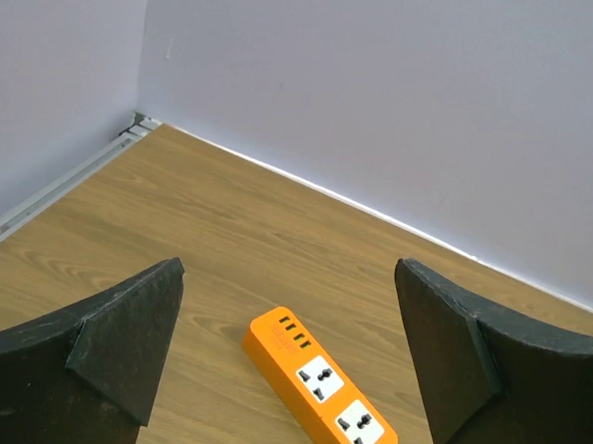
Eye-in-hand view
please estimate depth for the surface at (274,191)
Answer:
23.2 in.
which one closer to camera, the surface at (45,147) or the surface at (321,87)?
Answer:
The surface at (45,147).
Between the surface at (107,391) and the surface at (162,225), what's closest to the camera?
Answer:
The surface at (107,391).
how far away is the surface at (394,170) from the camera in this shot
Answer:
24.2 in.
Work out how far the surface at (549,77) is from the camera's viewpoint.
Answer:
19.6 in.
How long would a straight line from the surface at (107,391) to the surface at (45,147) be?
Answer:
18.6 in.
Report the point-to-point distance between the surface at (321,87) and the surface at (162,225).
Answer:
11.8 in.
